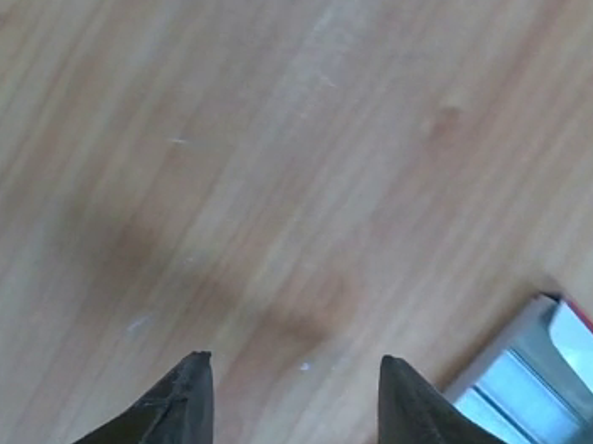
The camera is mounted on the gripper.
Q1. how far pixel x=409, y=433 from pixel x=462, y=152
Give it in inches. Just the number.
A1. 3.2

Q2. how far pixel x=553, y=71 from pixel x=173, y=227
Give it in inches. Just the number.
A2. 3.6

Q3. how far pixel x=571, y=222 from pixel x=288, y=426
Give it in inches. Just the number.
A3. 3.3

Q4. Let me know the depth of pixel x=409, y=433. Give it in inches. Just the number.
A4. 4.1

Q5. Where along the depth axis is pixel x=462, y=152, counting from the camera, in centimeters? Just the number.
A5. 16.7

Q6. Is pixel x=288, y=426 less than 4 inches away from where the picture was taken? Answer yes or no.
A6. no

